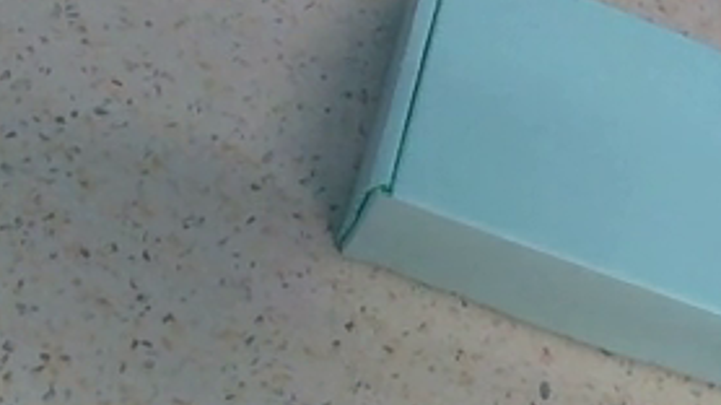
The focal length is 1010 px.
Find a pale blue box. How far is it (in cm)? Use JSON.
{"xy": [579, 167], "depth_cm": 31.0}
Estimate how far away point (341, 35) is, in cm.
36.0
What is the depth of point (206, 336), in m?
0.288
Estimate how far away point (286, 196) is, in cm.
32.0
